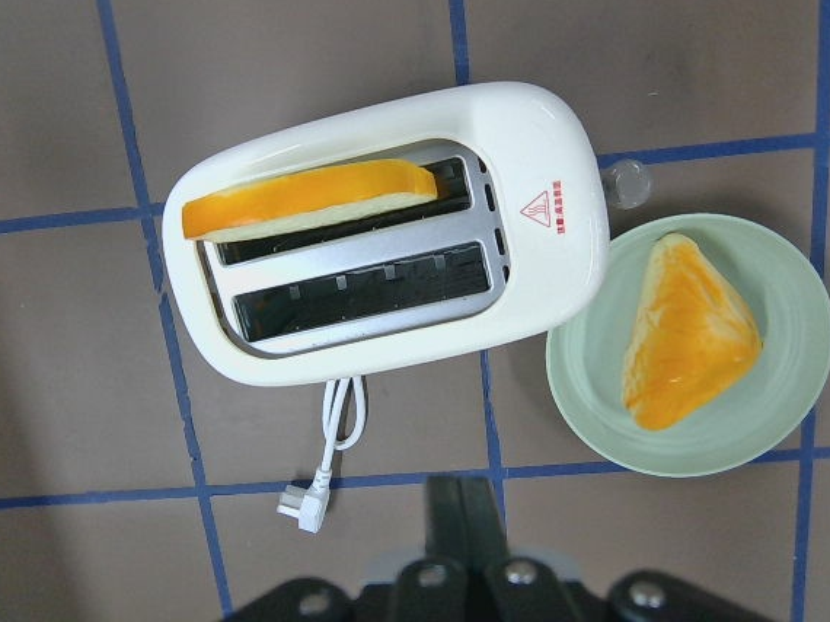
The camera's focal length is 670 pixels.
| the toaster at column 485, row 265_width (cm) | 13 |
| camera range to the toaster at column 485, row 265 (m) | 0.33 |
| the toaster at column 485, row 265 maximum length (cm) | 22 |
